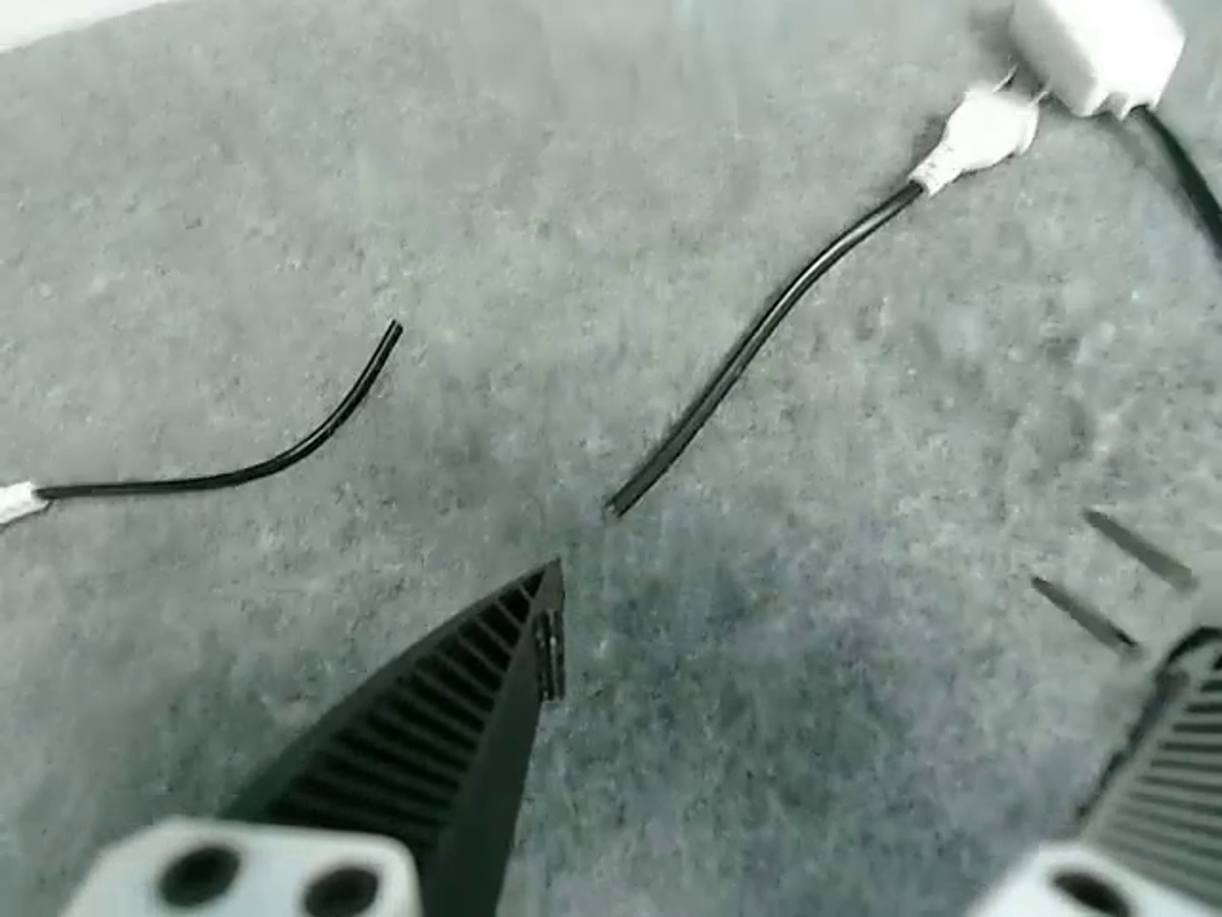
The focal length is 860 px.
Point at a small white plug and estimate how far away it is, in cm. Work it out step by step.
Position in the image: (990, 128)
Edge pixels: (947, 124), (1001, 160)
Span in the image = sqrt((1001 - 947)^2 + (160 - 124)^2) = 65 px
Physical span: about 1.9 cm
Distance from the camera = focal length * physical span / span in the image = 860 * 1.9 / 65 = 25.1 cm
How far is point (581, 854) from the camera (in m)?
0.189
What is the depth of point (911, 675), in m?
0.194
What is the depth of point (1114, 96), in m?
0.250
